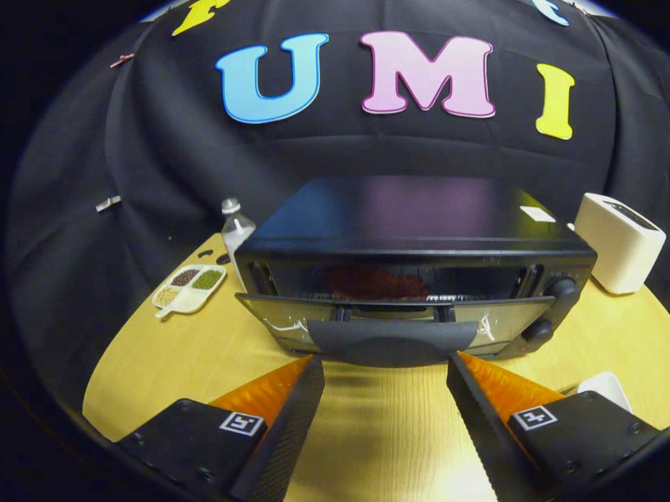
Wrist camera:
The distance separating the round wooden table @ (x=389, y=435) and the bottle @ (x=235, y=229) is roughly 14.8 inches.
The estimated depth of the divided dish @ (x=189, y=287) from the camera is 18.9 inches.
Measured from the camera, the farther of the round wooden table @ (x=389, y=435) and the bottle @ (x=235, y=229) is the bottle.
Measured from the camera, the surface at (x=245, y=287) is 9.7 inches away.
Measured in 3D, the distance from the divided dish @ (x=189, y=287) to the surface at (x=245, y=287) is 12.7 inches.
